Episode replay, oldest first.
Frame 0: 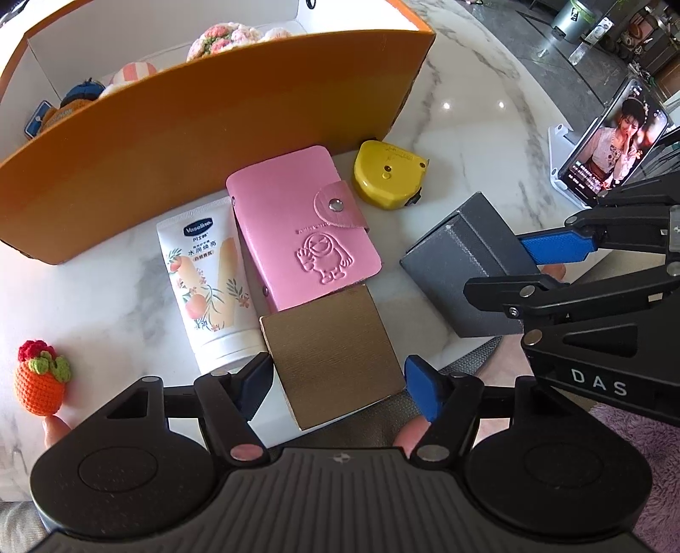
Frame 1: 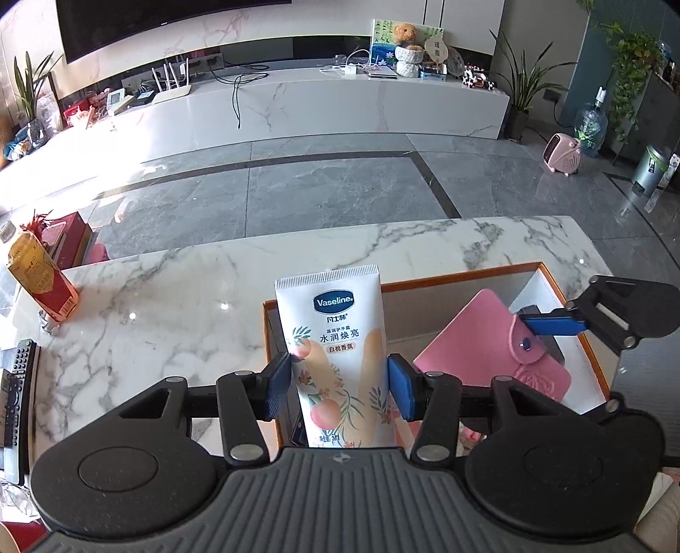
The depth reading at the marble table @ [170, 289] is 14.8 inches.
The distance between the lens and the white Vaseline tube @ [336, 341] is 5.0 inches.
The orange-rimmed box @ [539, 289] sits 10.9 inches from the camera.
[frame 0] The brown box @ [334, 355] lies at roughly 5.3 inches from the camera.
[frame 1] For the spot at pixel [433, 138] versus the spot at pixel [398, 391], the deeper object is the spot at pixel [433, 138].
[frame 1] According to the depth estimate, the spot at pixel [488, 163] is 49.8 inches from the camera.
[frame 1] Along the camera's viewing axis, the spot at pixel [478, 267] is 15.9 inches out.
